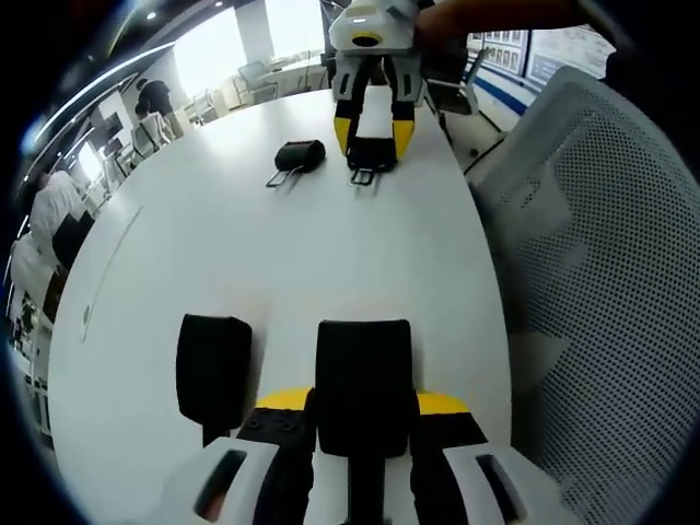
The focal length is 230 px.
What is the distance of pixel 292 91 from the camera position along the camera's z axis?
138.6cm

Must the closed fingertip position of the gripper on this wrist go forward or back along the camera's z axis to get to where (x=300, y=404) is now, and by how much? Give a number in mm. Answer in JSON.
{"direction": "back", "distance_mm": 27}

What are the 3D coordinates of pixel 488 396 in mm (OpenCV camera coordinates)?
(85, 78, 123)

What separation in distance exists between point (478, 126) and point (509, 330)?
261.5 centimetres

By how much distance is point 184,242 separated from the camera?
0.729ft

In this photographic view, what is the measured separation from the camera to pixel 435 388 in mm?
131

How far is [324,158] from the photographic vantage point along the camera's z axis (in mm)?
266

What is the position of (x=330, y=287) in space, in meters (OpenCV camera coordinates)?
(-0.022, 0.007, 0.174)

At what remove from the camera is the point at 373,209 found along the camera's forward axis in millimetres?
210

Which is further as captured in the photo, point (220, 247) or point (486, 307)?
point (220, 247)

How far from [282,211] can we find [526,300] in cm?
23.6

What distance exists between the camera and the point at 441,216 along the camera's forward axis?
20.0 cm

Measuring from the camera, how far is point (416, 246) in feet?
0.607

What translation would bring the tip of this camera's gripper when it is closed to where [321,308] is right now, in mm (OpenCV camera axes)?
(-32, -36, 50)

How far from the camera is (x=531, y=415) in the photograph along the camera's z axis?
0.110 metres

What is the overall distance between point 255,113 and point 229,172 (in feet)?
1.071

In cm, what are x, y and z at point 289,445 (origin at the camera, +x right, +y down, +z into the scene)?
(-2.3, 5.5, 6.0)

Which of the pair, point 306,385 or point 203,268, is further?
point 203,268

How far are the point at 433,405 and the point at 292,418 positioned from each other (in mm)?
59

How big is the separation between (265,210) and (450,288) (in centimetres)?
19.6

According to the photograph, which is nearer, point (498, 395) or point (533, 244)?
point (498, 395)

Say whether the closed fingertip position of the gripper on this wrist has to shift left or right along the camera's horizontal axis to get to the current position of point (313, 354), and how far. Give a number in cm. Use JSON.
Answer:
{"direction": "left", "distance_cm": 3.5}

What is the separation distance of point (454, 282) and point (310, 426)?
13.8 centimetres

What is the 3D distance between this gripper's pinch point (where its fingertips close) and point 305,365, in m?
0.050

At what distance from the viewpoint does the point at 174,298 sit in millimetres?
183

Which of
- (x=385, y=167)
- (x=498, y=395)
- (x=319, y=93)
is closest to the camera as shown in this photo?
(x=498, y=395)

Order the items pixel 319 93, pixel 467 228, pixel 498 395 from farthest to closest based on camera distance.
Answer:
pixel 319 93 → pixel 467 228 → pixel 498 395
